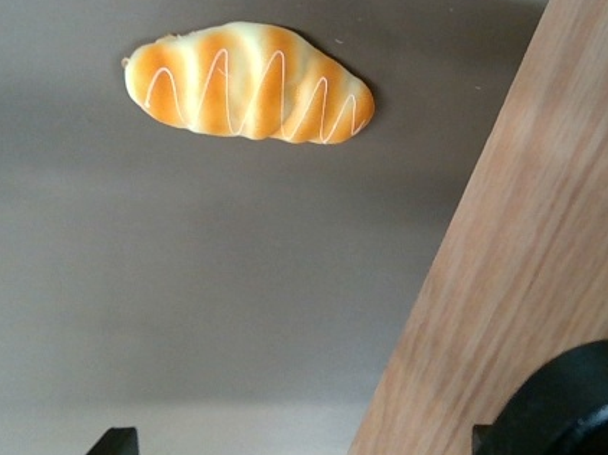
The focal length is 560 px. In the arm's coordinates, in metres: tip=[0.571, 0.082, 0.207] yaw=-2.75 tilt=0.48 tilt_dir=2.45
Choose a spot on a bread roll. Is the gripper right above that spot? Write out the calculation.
Bread roll: pixel (252, 104)
Where the gripper would land: (234, 128)
Gap right in the picture ≈ 0.010 m
Gap up in the picture ≈ 0.028 m
Picture right, in the arm's axes = (cos(yaw), sin(yaw)) = (cos(-2.75), sin(-2.75)) = (-0.924, -0.382)
Picture up, in the arm's axes = (-sin(yaw), cos(yaw)) = (0.382, -0.924)
Move = gap right × picture right + gap up × picture up = 0.010 × (-0.924, -0.382) + 0.028 × (0.382, -0.924) = (0.001, -0.030) m
New position = tip + move = (0.571, 0.082) + (0.001, -0.030) = (0.572, 0.052) m
Length of the move = √(0.001² + (-0.030)²) = 0.030 m
Lined up (within 0.02 m)? 0.030 ≥ 0.02, so no
